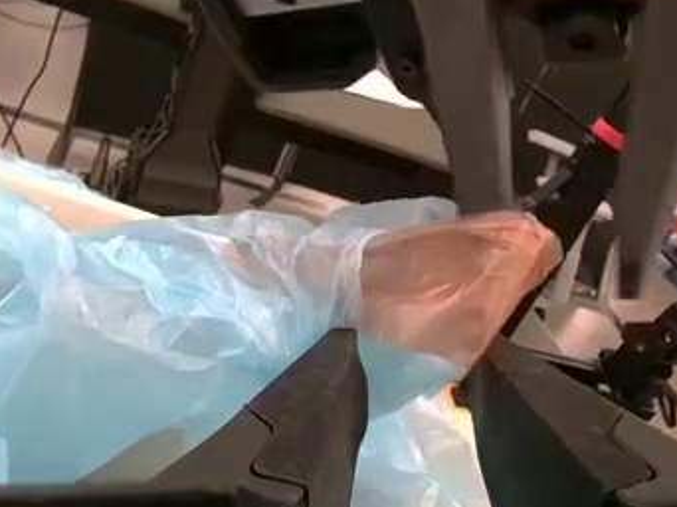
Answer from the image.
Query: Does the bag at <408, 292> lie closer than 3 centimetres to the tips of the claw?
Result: Yes
